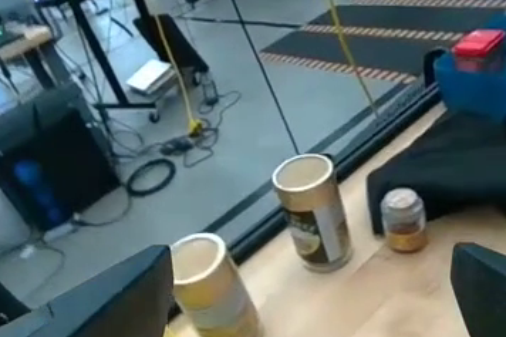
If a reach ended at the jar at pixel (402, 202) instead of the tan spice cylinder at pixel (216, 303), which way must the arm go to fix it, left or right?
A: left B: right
A

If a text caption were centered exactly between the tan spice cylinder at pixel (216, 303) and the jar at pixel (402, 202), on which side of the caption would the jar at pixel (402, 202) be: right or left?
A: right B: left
A

